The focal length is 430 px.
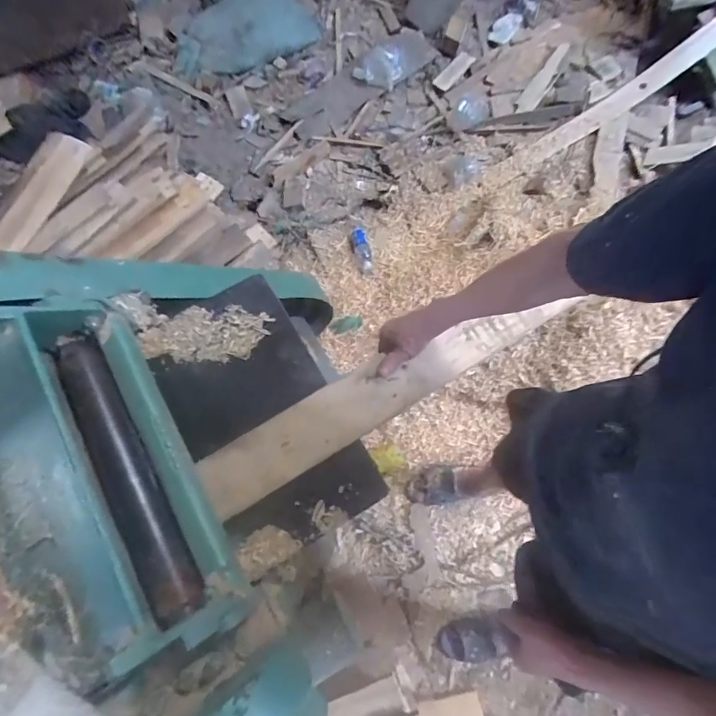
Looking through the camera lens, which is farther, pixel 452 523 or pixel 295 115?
pixel 295 115

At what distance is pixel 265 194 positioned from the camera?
1560 mm

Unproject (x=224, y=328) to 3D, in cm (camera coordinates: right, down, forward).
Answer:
(-23.4, -5.2, 74.8)

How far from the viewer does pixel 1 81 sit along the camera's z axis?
4.616 feet

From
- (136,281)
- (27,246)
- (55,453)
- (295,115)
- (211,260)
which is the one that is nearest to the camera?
(55,453)

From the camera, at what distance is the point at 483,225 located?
1.383 metres

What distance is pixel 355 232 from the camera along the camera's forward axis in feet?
4.853

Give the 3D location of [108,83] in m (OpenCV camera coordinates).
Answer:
(-0.892, -0.981, 1.510)

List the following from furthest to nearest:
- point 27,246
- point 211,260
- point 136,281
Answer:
point 211,260 > point 27,246 > point 136,281

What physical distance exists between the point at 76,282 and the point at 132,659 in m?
0.579

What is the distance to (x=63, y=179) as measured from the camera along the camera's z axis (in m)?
1.072

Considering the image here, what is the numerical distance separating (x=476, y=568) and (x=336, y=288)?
0.945 meters

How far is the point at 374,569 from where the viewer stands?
3.947ft

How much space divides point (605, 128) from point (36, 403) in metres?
1.774

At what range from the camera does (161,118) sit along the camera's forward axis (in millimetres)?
1563

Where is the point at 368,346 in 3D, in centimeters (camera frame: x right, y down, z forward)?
(3.3, -3.7, 138.4)

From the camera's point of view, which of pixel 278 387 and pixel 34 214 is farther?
pixel 34 214

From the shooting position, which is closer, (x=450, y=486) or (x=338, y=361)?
(x=450, y=486)

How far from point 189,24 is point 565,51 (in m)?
1.504

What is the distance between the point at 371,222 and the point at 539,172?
0.608 metres

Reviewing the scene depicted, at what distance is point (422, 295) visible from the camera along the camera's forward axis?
54.71 inches

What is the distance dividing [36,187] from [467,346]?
1131mm

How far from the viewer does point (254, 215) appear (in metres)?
1.556
